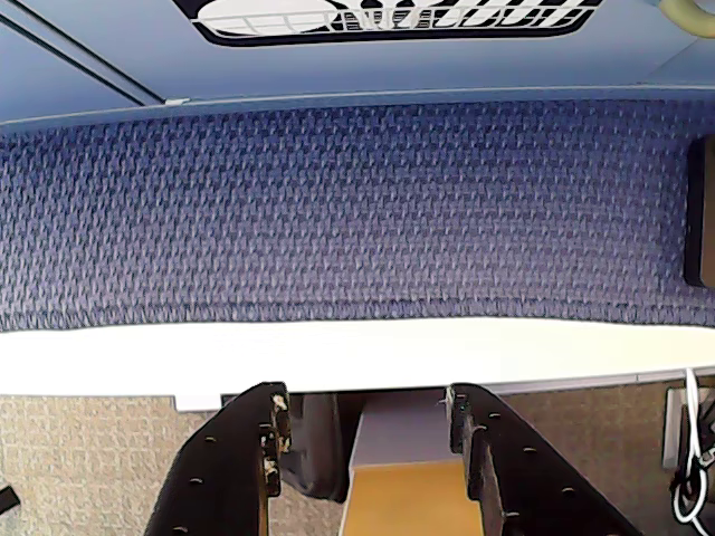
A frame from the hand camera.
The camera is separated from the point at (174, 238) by 0.35 m.
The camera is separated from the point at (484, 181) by 0.35 m.
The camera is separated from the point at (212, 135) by 0.35 m.
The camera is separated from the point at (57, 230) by 0.35 m.
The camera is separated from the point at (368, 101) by 0.35 m.
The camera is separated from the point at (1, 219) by 0.35 m.
